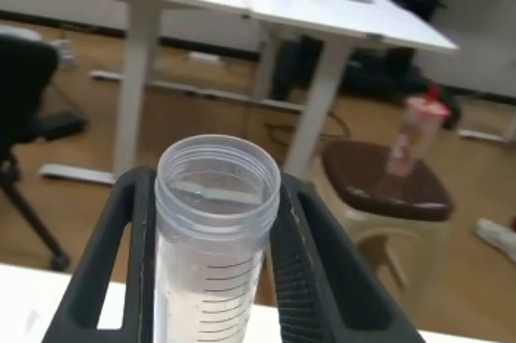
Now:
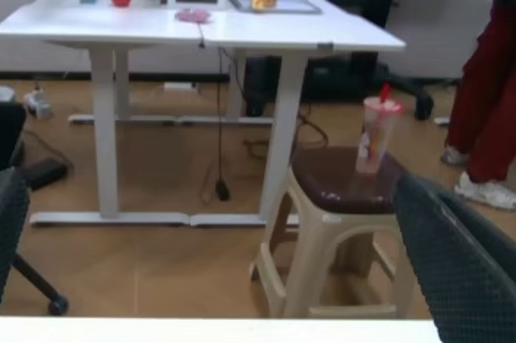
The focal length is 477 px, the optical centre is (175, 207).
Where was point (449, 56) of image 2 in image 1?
[485, 68]
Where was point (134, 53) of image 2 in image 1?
[170, 15]
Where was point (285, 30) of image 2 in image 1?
[333, 13]
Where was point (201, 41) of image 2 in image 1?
[247, 12]
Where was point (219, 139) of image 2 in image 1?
[244, 119]
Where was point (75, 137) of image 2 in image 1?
[95, 93]
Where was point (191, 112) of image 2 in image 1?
[215, 85]
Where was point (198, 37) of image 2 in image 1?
[244, 7]
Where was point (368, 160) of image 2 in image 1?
[403, 162]
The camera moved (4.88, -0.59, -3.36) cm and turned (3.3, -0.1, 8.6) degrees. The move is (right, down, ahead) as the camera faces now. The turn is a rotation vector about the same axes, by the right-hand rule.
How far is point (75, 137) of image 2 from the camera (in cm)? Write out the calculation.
Match in image 1: (95, 93)
Lens distortion: small
Without the rotation = (95, 93) rotated by (-3.3, 0.1, -8.6) degrees = (83, 135)
Shift in x = 83 - 75 = 8 px, too small to triangulate
Depth by eye ~ 239.2 cm
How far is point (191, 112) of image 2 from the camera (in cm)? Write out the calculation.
Match in image 1: (215, 85)
Lens distortion: small
Without the rotation = (215, 85) rotated by (-3.3, 0.1, -8.6) degrees = (199, 109)
Shift in x = 199 - 191 = 8 px, too small to triangulate
Depth by eye ~ 269.8 cm
